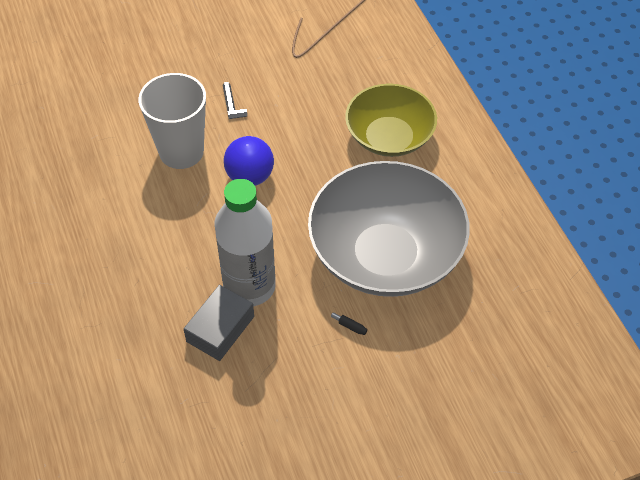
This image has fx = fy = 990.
**Question:** gripper aperture needed for the cup?
**Answer:** 6.4 cm

**Question:** distance from the block located at <219, 322> to the bowl located at <391, 119>?
**Answer:** 34.9 cm

**Question:** Jaw opening for the block?
**Answer:** 6.7 cm

**Question:** Which sits in front relative to the camera, the bowl located at <391, 119> or the block?
**Answer:** the block

**Question:** What's the real length of the cup, longest dimension?
**Answer:** 10.7 cm

